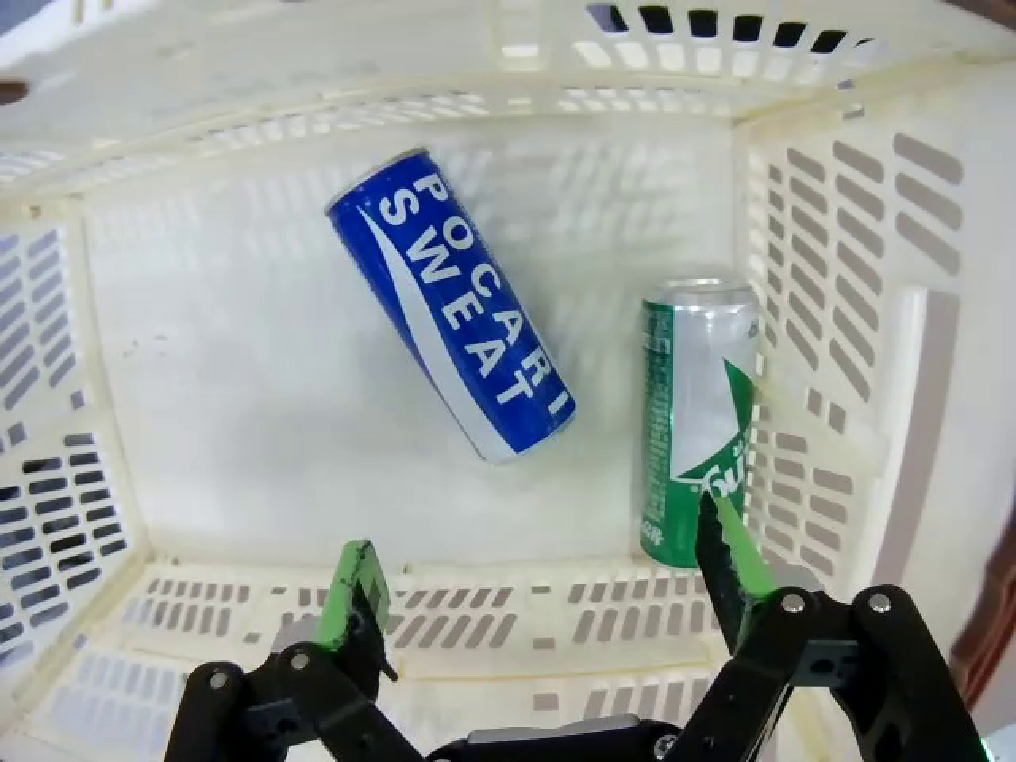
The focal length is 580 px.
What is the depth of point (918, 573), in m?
0.13
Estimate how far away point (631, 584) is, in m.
0.29
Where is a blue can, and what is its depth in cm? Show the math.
Pixel: (424, 261)
Endpoints: (371, 173), (537, 442)
Size in pixels = sqrt((537 - 371)**2 + (442 - 173)**2) = 316 px
Real size ~ 12.8 cm
Depth = focal length * real size / size in pixels = 580 * 12.8 / 316 = 23.5 cm
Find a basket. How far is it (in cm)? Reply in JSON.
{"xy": [219, 416], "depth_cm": 29.2}
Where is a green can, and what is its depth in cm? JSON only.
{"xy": [700, 321], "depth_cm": 22.8}
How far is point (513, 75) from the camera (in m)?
0.16
